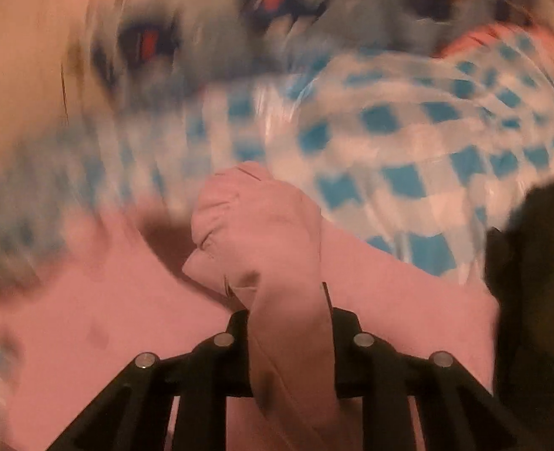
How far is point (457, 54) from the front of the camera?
1.604 ft

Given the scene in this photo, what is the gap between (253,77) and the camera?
0.721 m

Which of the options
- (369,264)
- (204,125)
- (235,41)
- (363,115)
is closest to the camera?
(369,264)

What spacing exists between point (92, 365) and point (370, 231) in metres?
0.398

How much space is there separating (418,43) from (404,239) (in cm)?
76.0

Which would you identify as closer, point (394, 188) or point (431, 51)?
point (394, 188)

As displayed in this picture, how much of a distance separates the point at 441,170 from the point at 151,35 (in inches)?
35.75

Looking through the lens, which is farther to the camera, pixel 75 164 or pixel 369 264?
pixel 75 164

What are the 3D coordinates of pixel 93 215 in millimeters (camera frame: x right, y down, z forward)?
(-376, -18, 427)

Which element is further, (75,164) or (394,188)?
(75,164)

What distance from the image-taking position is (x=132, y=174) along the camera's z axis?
0.551 meters

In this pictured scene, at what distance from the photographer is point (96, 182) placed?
1.800ft

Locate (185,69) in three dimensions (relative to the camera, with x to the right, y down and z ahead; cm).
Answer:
(-31.2, -51.3, 70.0)

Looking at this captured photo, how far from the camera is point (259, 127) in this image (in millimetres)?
476

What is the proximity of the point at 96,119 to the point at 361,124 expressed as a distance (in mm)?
758

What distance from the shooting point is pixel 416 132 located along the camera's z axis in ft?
1.179

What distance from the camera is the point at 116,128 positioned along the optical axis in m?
0.628

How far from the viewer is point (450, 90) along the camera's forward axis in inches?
17.02

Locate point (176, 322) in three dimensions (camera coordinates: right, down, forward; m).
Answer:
(-0.120, 0.113, 0.272)

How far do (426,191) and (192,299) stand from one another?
0.325 meters

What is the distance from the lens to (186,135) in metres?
0.537

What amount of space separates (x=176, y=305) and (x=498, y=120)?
66.0 centimetres

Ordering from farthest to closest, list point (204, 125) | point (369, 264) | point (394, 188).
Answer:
point (204, 125) > point (394, 188) > point (369, 264)
